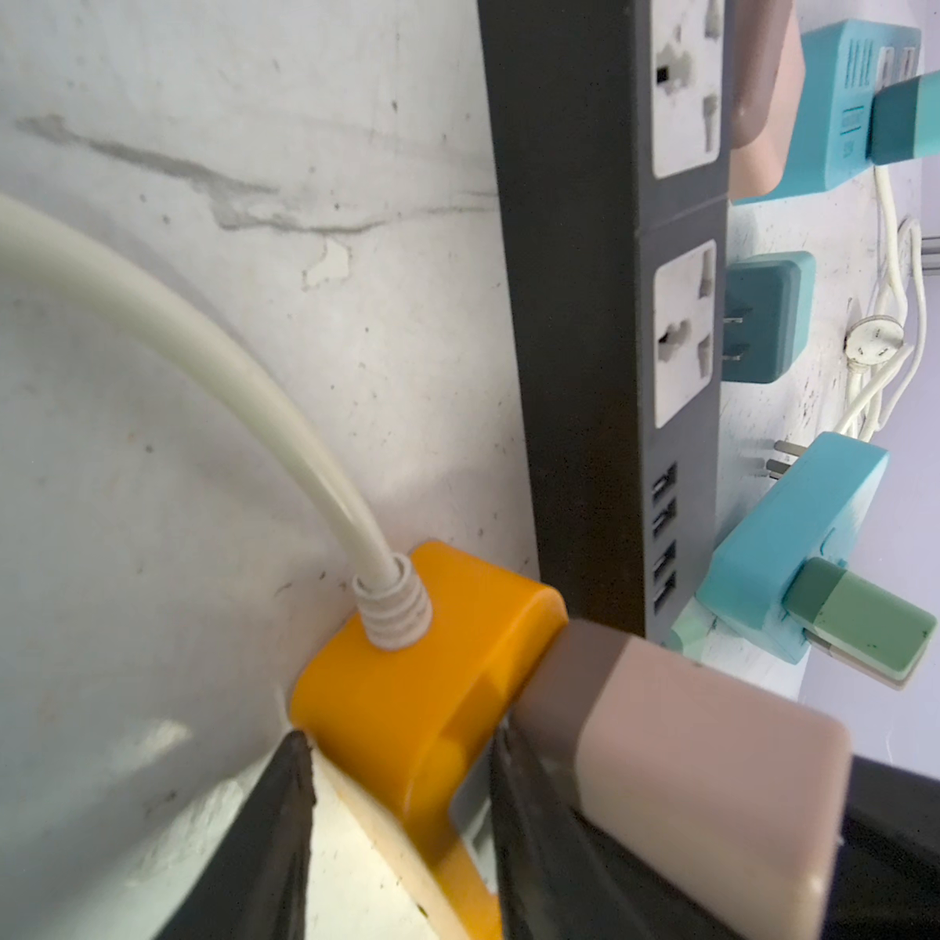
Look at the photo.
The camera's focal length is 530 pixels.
Which side of the gripper, from the camera's view, would a correct description put the pink plug at pixel 681,765 on, left or right?
Answer:
right
Is the pink plug at pixel 681,765 lost if only the right half of the frame is kept?
Answer:
no
